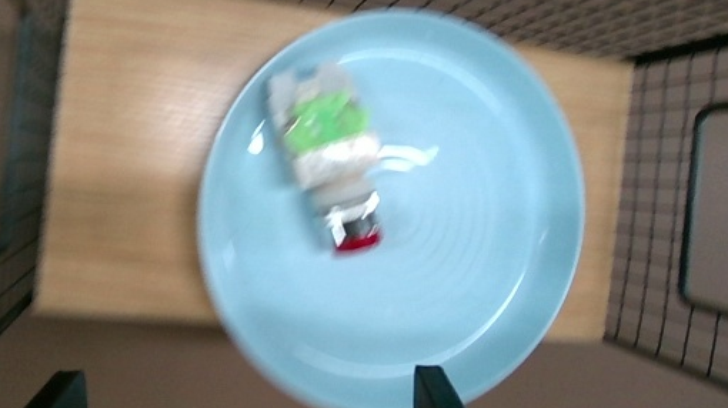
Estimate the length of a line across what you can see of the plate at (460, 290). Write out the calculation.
Real span: about 19.5 cm
Opposite edges: (203, 272), (578, 156)
Span in pixels = sqrt((578 - 203)^2 + (272 - 156)^2) = 393 px
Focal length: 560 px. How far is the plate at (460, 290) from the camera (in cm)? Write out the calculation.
Depth = focal length * real span / span in pixels = 560 * 19.5 / 393 = 27.8 cm
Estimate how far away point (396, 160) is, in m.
0.282
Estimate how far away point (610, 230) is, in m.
0.327
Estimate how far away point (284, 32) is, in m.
0.278
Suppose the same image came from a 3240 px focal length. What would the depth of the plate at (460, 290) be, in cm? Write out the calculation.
Depth = focal length * real span / span in pixels = 3240 * 19.5 / 393 = 160.8 cm
